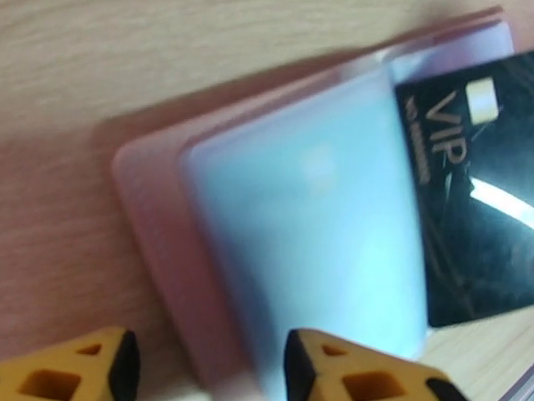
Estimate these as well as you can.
what's the side-to-side gap from the fingers to the wallet at x=147, y=228
In centimeters, please.
left: 1.5 cm
how far to the black card at x=480, y=198 from the fingertips
In centimeters, please.
8.6 cm
In the gripper frame, where vertically is the wallet at x=147, y=228 compared with the gripper's line of pointing? In centimeters, please.
up: 2.4 cm
